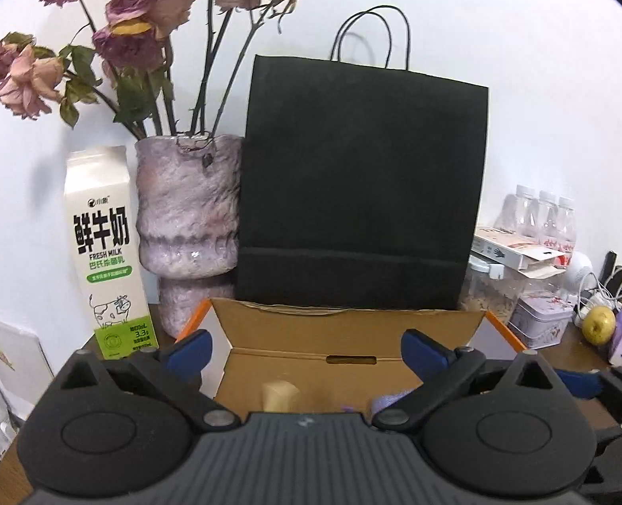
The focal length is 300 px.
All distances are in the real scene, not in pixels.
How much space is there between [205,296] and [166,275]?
0.05 metres

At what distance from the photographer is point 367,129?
0.27 meters

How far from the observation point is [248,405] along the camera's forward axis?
24.8 centimetres

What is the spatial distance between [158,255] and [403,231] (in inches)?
9.95

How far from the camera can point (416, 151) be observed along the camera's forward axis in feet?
0.88

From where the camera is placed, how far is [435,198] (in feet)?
0.92

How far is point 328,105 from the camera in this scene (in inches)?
10.19

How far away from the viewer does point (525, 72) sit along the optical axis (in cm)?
32.8

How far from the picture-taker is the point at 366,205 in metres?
0.29

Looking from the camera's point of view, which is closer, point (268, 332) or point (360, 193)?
point (360, 193)

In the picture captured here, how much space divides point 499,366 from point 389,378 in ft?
0.79

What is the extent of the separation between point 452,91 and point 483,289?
234mm

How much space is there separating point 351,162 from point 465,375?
0.24 m

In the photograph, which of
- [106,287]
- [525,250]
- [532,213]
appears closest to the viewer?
[106,287]

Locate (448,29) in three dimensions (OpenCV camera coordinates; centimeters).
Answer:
(20.6, -33.5, 31.2)

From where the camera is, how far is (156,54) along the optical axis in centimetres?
17.4

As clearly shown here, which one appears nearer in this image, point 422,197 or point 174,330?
point 422,197

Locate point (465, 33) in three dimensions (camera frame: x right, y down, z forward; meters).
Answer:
(0.237, -0.336, 0.313)

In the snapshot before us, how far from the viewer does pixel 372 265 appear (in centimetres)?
30.3

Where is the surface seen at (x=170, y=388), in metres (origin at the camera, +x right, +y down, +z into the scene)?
(-0.038, 0.037, 0.068)

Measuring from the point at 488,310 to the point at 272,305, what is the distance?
251 millimetres

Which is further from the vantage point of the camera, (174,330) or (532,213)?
(532,213)

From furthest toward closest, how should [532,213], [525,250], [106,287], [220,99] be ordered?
1. [532,213]
2. [220,99]
3. [525,250]
4. [106,287]
